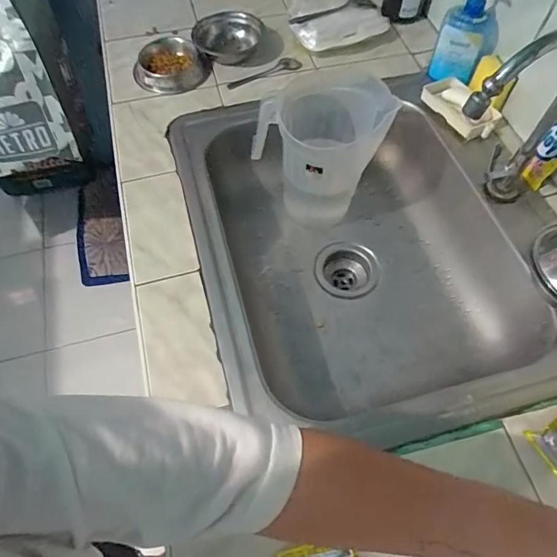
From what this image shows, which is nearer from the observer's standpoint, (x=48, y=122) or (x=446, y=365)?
(x=446, y=365)

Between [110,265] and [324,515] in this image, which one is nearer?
[324,515]

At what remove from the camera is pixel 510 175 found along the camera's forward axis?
65.2 cm

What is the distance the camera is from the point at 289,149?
2.178 feet

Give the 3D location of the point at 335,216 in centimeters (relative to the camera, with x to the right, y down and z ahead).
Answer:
(10.6, -11.4, 81.0)

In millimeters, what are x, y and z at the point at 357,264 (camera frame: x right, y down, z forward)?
(141, -26, 784)

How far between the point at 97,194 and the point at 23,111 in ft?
1.758

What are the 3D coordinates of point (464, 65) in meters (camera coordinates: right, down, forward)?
(0.329, -0.378, 0.776)

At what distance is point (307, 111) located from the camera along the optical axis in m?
0.771

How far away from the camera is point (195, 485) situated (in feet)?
0.809

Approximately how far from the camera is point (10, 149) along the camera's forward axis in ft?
3.410

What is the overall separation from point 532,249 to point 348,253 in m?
0.300

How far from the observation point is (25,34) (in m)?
0.938

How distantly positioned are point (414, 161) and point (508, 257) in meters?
0.254

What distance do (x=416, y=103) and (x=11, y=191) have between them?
1.395 metres

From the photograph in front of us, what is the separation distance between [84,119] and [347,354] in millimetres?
882

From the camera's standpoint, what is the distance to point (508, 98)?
746mm

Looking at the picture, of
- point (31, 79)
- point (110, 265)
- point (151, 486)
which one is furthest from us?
point (110, 265)

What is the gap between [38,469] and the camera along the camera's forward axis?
21.3 centimetres

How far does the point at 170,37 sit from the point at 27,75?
1.230 feet

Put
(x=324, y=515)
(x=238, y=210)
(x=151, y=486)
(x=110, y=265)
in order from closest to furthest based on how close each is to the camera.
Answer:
(x=151, y=486)
(x=324, y=515)
(x=238, y=210)
(x=110, y=265)

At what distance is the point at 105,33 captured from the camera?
83.6 centimetres

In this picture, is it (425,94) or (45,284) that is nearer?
(425,94)
